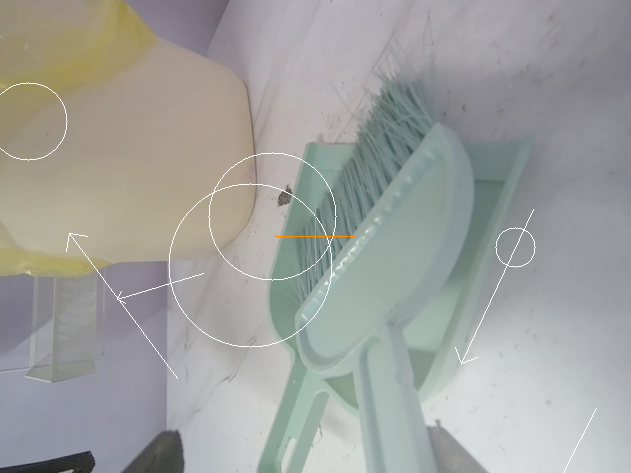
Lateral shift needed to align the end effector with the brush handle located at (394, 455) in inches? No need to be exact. right by 1 in
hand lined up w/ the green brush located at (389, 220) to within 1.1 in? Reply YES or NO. NO
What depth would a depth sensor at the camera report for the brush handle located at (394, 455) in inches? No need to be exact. about 3 in
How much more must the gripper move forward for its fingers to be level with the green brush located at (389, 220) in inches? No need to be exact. about 3 in
